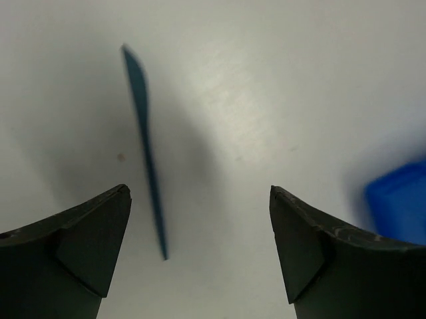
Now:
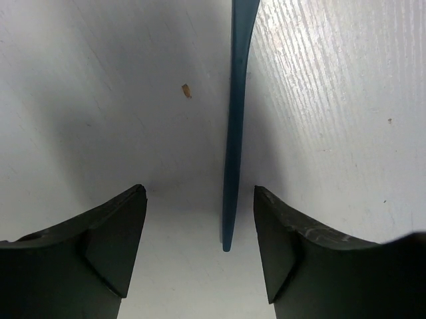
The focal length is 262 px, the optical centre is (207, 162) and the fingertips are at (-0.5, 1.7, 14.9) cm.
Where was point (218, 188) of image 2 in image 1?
[149, 216]
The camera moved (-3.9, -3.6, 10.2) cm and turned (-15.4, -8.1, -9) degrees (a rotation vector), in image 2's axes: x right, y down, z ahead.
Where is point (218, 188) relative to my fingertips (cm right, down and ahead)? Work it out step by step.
Match in image 1: (149, 216)
Lens distortion: small
Without the rotation = (149, 216) rotated by (15.4, 8.1, 9) degrees = (186, 138)
Shift in y = 138 - 188 = -50 px
Pixels from centre = 138 - 162 = -24 px
Depth = (focal length * move down - pixels from centre * move ahead) / shift = (262 * (-3.6) - (-24) * 10.2) / (-50) = (-943.2 - (-244.8)) / (-50) = -698.4 / (-50) = 14.0 cm
Right of the camera = (x - centre x) * depth / focal length = (218 - 207) * 14.0 / 262 = 0.6 cm
Down from the camera = (y - centre y) * depth / focal length = (188 - 162) * 14.0 / 262 = 1.4 cm
Offset = (right, down, depth) - fingertips = (0.6, 1.4, 14.0) - (-0.5, 1.7, 14.9) = (1.1, -0.3, -0.9) cm
Would the fingertips close on that exact spot? yes
